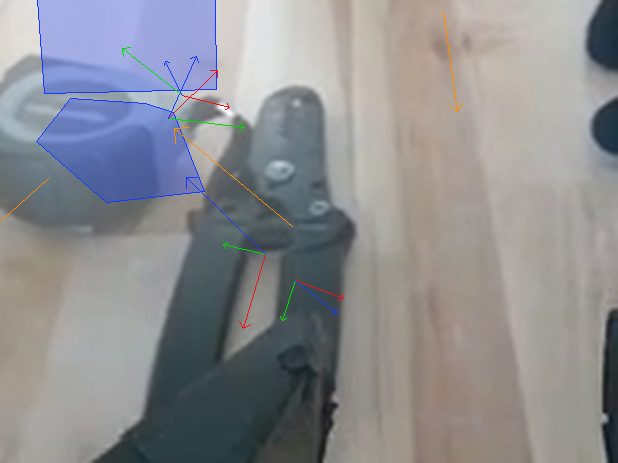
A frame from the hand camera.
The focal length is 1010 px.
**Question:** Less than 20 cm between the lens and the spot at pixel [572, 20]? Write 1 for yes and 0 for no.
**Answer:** 0

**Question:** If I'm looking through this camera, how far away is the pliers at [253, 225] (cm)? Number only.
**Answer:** 31.2

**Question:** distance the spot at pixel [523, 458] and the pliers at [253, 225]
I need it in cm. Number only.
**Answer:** 10.9

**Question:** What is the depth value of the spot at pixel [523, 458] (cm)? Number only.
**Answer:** 25.4

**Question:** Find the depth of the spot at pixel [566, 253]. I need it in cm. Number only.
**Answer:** 30.6

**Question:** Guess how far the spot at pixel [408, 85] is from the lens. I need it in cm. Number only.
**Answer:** 37.6

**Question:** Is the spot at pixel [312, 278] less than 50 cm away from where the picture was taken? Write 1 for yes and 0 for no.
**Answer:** 1

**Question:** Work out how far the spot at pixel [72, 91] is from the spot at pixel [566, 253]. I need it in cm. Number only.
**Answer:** 16.5

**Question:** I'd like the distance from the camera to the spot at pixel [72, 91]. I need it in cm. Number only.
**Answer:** 32.9

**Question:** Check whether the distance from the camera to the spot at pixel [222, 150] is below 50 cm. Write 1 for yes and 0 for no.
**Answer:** 1

